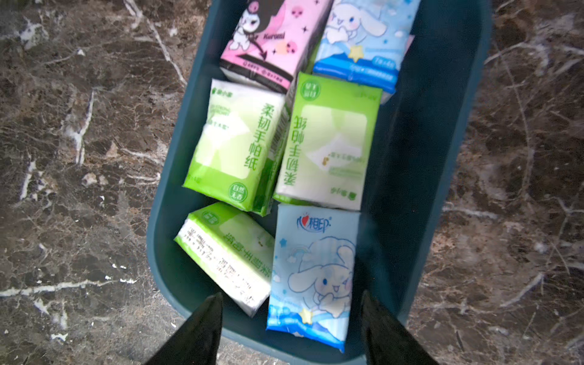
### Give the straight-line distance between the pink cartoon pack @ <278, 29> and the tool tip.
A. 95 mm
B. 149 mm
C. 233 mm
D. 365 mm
B

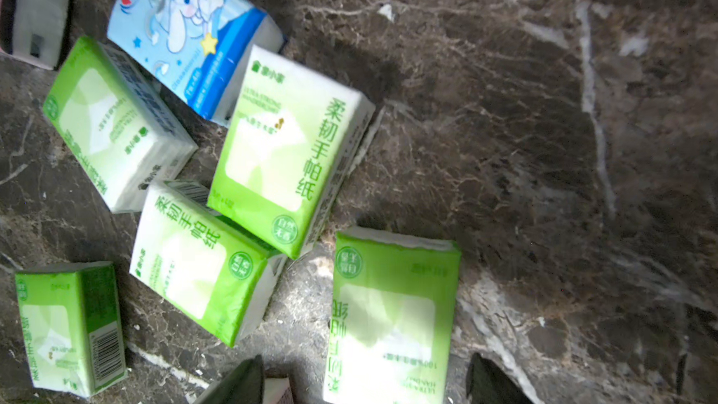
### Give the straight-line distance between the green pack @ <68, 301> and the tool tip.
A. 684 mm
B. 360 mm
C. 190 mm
C

